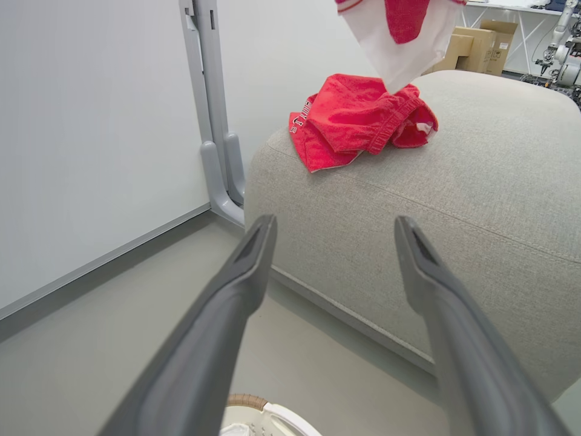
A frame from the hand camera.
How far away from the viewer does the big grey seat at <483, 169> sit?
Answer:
approx. 0.361 m
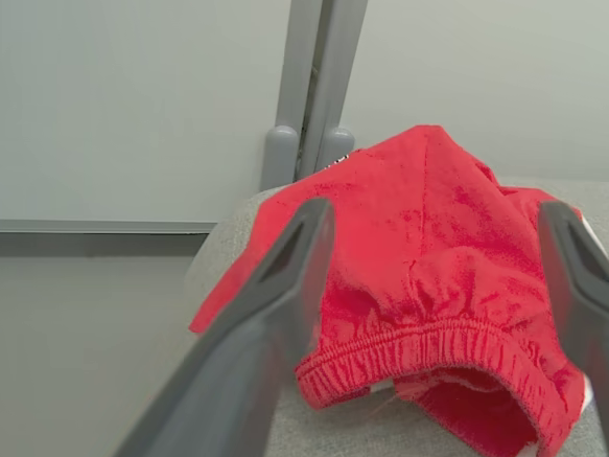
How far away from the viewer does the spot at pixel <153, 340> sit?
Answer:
approx. 0.677 m
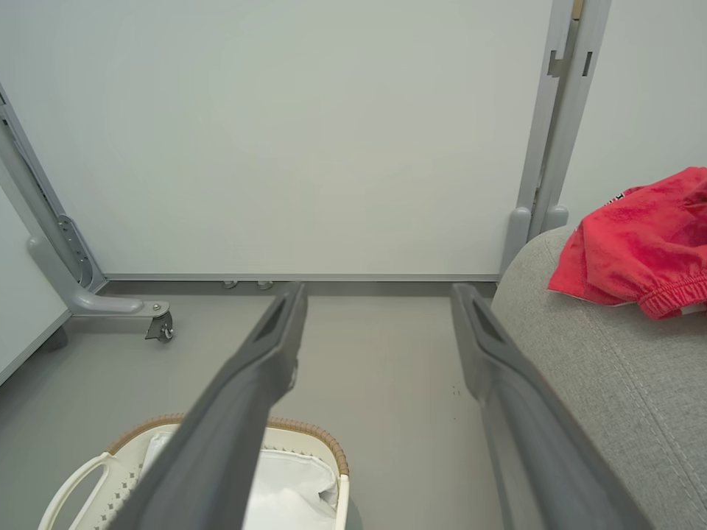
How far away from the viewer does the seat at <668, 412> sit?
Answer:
approx. 0.227 m
